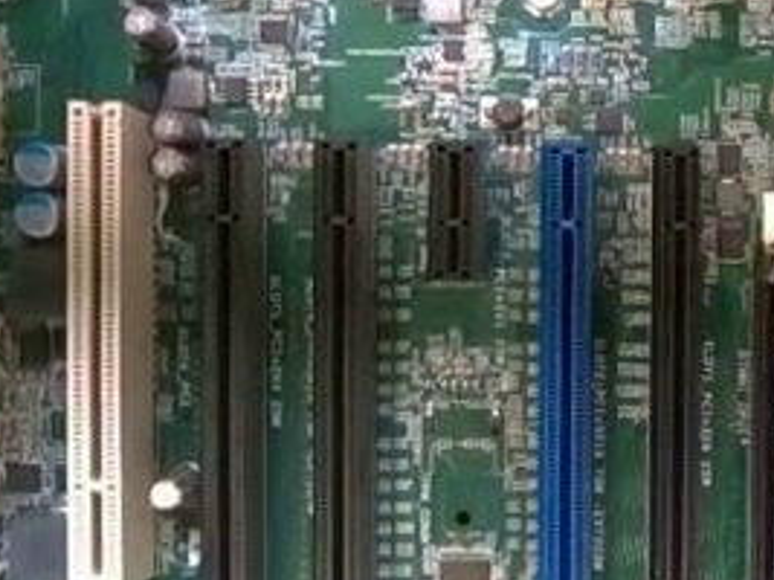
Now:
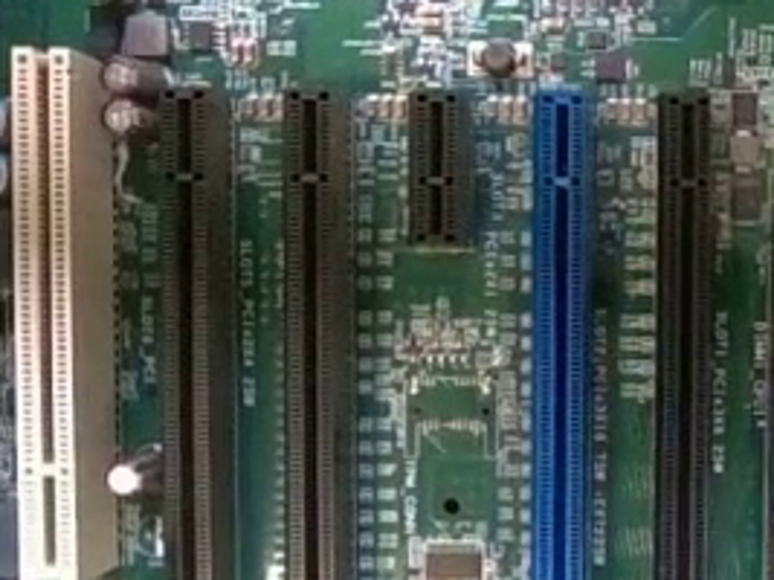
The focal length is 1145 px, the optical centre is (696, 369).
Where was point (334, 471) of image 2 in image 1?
[358, 485]
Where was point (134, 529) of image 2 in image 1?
[169, 541]
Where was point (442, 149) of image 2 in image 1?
[459, 194]
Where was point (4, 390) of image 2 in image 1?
[47, 413]
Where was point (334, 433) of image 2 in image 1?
[358, 451]
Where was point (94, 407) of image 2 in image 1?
[135, 428]
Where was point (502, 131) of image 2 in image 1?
[511, 178]
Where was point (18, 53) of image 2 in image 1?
[74, 106]
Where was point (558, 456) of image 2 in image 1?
[562, 471]
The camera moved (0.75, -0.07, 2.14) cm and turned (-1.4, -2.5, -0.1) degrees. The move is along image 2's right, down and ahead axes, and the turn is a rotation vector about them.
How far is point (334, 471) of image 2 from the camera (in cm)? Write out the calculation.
In image 1: (358, 485)
Lens distortion: small
With the camera's turn undone = (358, 485) rotated by (1.4, 2.5, 0.1) degrees = (412, 455)
Shift in x = 412 - 334 = 78 px
Pixels from centre = 412 - 696 = -284 px
Depth = (focal length * move right - pixels from centre * move ahead) / shift = (1145 * 0.75 - (-284) * 2.14) / 78 = (858.75 - (-607.76)) / 78 = 1466.51 / 78 = 18.8 cm
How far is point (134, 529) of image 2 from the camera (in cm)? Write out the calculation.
In image 1: (169, 541)
Lens distortion: small
With the camera's turn undone = (169, 541) rotated by (1.4, 2.5, 0.1) degrees = (230, 509)
Shift in x = 230 - 134 = 96 px
Pixels from centre = 230 - 696 = -466 px
Depth = (focal length * move right - pixels from centre * move ahead) / shift = (1145 * 0.75 - (-466) * 2.14) / 96 = (858.75 - (-997.24)) / 96 = 1855.99 / 96 = 19.3 cm
